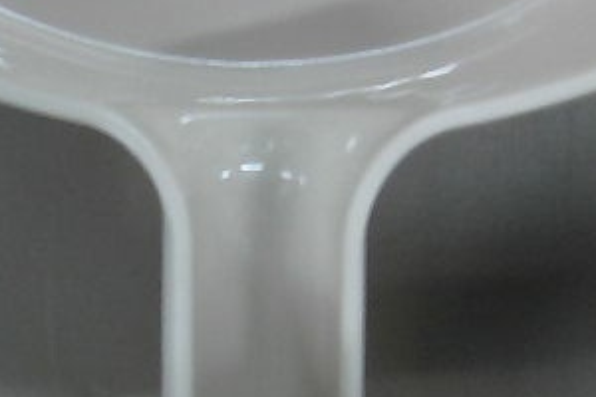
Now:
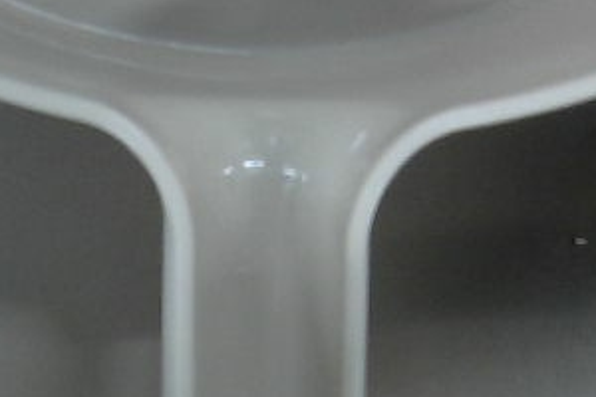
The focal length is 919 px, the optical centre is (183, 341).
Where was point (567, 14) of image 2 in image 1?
out of view
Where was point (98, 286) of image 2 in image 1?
[62, 134]
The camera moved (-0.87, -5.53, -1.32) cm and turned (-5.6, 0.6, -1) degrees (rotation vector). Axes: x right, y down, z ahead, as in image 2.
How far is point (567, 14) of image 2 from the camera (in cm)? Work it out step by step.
In image 1: out of view, so can't triangulate
Depth ≈ 16.2 cm
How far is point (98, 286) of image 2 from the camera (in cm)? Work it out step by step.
In image 1: (62, 134)
Lens distortion: small
Without the rotation = (62, 134) rotated by (5.6, -0.6, 1) degrees = (53, 35)
Disparity in y = 35 − 286 = -251 px
Pixels from centre = 35 − 341 = -306 px
Depth = (focal length × move down − pixels from centre × move ahead) / disparity = (919 × (-5.53) − (-306) × (-1.32)) / (-251) = (-5082.07 − 403.92) / (-251) = -5485.99 / (-251) = 21.9 cm
